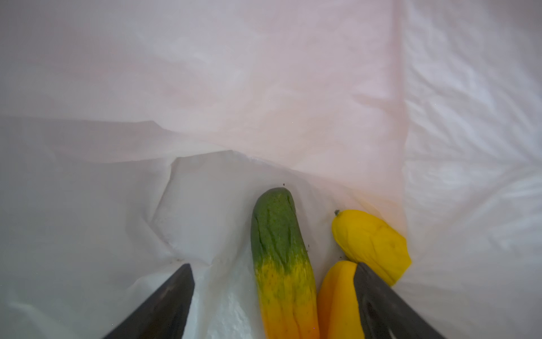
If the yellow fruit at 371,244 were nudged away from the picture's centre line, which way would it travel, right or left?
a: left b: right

b: right

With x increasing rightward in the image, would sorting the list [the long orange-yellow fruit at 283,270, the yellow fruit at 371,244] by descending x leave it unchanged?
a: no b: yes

a: no

